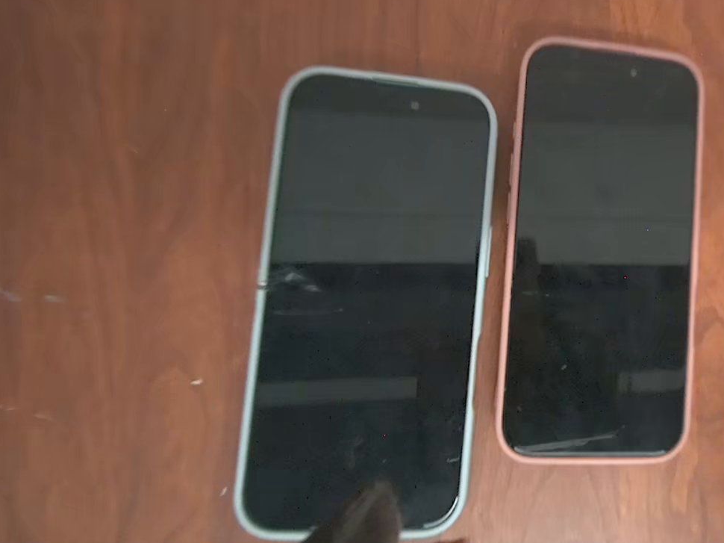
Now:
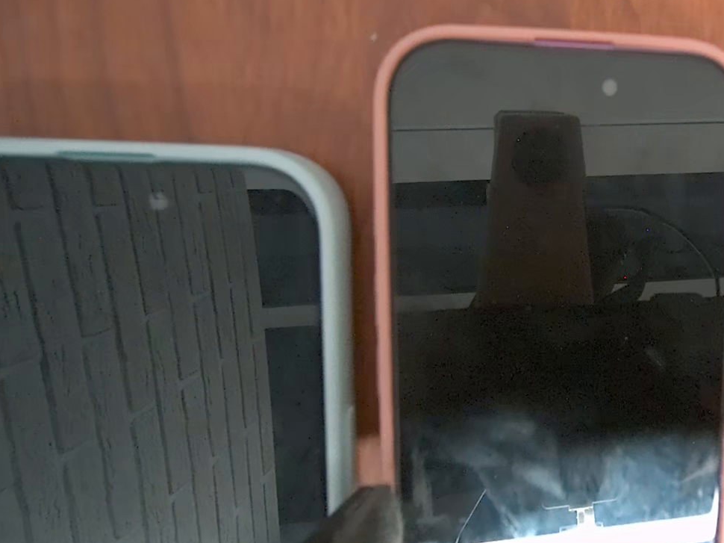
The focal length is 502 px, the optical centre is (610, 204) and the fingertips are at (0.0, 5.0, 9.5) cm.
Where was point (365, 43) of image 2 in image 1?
[510, 48]
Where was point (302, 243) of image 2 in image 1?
[480, 134]
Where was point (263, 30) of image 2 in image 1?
[461, 37]
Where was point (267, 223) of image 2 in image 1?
[464, 122]
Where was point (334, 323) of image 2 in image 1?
[490, 180]
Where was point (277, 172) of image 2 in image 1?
[472, 96]
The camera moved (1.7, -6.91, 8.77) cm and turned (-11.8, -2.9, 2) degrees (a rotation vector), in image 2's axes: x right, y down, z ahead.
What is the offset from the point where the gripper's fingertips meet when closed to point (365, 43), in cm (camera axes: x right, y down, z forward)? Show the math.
Same point in image 1: (510, 48)
Lens distortion: small
Corrected for the turn = (510, 48) rotated by (11.8, 2.9, -2) degrees = (521, -69)
Shift in x = 521 - 365 = 156 px
Pixels from centre = 521 - 610 = -89 px
Depth = (focal length * move right - pixels from centre * move ahead) / shift = (502 * 1.7 - (-89) * 8.77) / 156 = (853.4 - (-780.53)) / 156 = 1633.93 / 156 = 10.5 cm
Right of the camera ≈ -5.1 cm
Down from the camera ≈ -3.1 cm
Offset = (right, down, depth) - fingertips = (-5.1, -3.1, 10.5) - (0.0, 5.0, 9.5) = (-5.1, -8.1, 1.0) cm
Between the fingers? no
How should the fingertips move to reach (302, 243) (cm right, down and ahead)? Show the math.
Same point in image 1: (480, 134)
Lens distortion: small
Corrected for the turn = (480, 134) rotated by (11.8, 2.9, -2) degrees = (497, 30)
Shift in y = 30 - 243 = -213 px
Pixels from centre = 30 - 204 = -174 px
Depth = (focal length * move down - pixels from centre * move ahead) / shift = (502 * (-6.91) - (-174) * 8.77) / (-213) = (-3468.82 - (-1525.98)) / (-213) = -1942.84 / (-213) = 9.1 cm
Right of the camera = (x - centre x) * depth / focal length = (302 - 610) * 9.1 / 502 = -5.6 cm
Down from the camera = (y - centre y) * depth / focal length = (243 - 204) * 9.1 / 502 = 0.7 cm
Offset = (right, down, depth) - fingertips = (-5.6, 0.7, 9.1) - (0.0, 5.0, 9.5) = (-5.6, -4.3, -0.4) cm
Between the fingers? no
